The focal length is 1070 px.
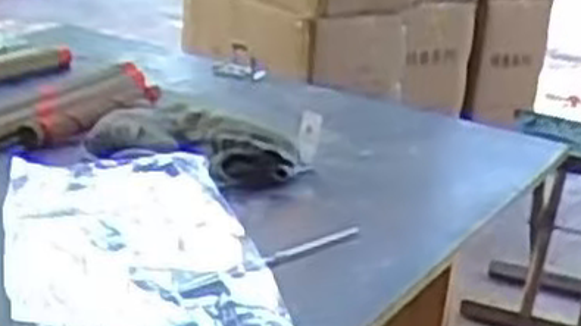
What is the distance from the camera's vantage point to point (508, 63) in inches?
86.99

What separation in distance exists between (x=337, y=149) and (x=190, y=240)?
0.996ft

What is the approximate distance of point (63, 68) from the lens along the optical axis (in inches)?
49.22

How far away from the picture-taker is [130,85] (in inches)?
45.37

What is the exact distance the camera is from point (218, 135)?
96.2cm

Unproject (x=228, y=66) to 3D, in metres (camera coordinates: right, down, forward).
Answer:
(-0.072, -0.113, 1.274)

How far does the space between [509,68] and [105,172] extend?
1502 millimetres

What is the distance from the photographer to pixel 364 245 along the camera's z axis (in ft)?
2.708

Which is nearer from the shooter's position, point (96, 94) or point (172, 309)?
point (172, 309)

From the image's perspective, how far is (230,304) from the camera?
69.6 cm

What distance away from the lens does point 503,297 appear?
178.6cm

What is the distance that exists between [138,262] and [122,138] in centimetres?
24.4

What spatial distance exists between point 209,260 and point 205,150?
21.5 cm

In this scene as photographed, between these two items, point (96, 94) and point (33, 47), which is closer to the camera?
point (96, 94)

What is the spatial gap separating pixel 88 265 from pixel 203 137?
0.275 metres

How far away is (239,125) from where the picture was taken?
963mm

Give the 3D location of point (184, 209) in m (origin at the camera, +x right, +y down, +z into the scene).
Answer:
(-0.080, 0.035, 0.827)

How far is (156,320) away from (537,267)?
111.0 centimetres

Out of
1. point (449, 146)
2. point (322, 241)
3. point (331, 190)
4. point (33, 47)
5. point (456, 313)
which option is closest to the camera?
point (322, 241)

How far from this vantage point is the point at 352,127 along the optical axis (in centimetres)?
109.8

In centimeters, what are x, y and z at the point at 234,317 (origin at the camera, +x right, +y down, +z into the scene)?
(-3.5, 9.8, 68.1)

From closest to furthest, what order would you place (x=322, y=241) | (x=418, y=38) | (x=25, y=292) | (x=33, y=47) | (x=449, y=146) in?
(x=25, y=292)
(x=322, y=241)
(x=449, y=146)
(x=33, y=47)
(x=418, y=38)

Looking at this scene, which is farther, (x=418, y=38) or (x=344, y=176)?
(x=418, y=38)
